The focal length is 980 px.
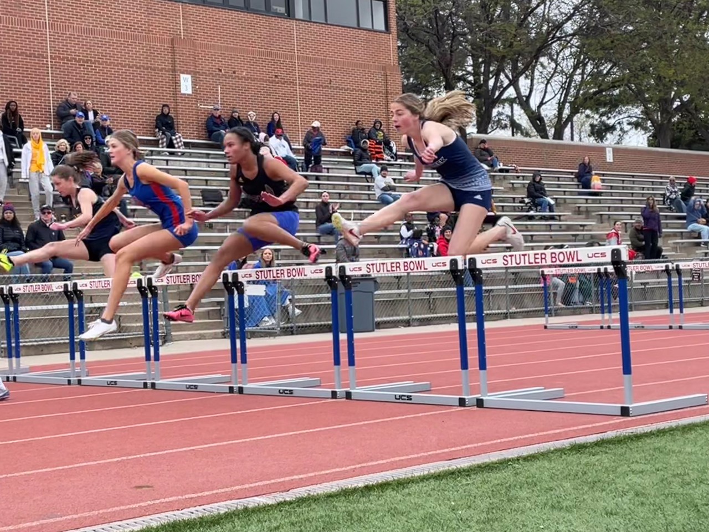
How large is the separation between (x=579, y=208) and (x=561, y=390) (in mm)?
21007

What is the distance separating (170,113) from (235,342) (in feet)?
55.5

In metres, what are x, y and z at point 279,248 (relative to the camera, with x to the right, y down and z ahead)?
(-1.48, -0.35, 19.48)

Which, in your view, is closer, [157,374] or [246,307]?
[157,374]

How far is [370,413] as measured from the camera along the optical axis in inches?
291

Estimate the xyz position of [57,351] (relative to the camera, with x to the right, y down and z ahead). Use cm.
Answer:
(-468, 134, 1552)

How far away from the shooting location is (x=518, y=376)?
982 cm

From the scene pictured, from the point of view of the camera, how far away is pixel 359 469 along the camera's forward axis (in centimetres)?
513

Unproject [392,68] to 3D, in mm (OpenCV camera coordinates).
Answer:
(1174, -6006, 30000)

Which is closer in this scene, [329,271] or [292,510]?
[292,510]

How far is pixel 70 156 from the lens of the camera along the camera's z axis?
9.09 meters

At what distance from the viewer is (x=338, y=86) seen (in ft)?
93.8

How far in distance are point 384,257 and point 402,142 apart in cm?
1286

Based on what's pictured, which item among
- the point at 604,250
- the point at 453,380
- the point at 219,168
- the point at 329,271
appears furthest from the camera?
the point at 219,168

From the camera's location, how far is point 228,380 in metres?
10.1

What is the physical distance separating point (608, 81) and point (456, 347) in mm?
31035

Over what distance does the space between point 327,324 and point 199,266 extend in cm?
260

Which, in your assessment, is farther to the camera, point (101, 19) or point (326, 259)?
point (101, 19)

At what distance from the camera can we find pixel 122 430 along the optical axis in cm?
707

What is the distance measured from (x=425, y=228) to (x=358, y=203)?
1855 millimetres

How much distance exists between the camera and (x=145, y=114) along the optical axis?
977 inches

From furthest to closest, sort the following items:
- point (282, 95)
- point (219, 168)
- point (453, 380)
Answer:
point (282, 95) → point (219, 168) → point (453, 380)

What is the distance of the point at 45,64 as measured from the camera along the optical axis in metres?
23.1
